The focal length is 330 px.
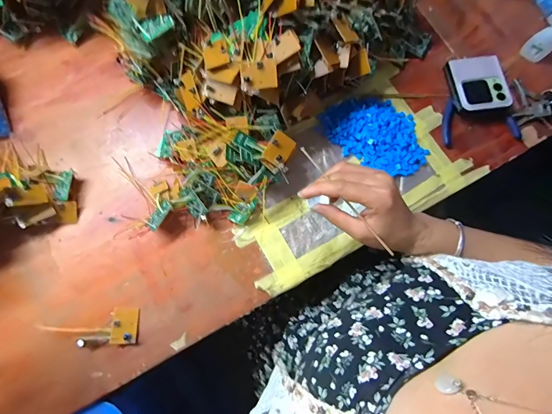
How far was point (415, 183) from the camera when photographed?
1.624ft

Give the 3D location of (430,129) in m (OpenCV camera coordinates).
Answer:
(0.243, -0.122, 0.522)

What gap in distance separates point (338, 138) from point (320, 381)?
34.0 centimetres

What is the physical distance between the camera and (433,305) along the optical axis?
0.28 m

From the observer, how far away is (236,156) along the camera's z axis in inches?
16.21

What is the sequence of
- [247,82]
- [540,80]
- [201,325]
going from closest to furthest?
[247,82] < [201,325] < [540,80]

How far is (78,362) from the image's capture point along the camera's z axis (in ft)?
1.34

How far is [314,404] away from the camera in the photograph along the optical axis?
25.6 centimetres

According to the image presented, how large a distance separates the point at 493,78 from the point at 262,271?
455mm

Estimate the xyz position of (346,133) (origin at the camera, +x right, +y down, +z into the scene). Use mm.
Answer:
(105, -109, 492)

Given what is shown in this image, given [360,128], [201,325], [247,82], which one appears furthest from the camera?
[360,128]

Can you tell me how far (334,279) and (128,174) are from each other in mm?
348

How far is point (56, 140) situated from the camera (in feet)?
1.58

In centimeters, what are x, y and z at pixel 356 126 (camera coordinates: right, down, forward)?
(11.9, -12.0, 48.7)

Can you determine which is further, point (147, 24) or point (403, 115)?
point (403, 115)

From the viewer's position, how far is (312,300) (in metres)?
0.50

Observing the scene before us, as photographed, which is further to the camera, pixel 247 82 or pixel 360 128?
pixel 360 128

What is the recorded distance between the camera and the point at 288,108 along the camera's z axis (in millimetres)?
456

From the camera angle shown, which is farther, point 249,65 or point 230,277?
point 230,277

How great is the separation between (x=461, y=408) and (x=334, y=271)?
12.27 inches

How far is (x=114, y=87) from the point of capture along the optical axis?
0.50 m

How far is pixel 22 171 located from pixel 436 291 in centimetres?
54.1

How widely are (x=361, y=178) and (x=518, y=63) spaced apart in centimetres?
46.1
